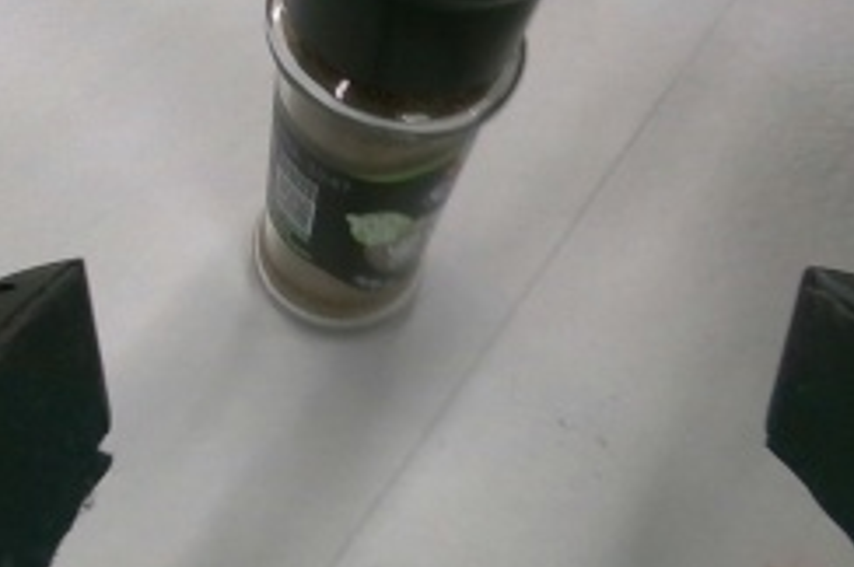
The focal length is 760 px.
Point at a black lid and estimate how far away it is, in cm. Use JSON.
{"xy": [411, 15], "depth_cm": 9.8}
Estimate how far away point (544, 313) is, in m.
0.197
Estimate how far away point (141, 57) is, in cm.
20.4
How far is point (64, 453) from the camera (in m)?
0.081
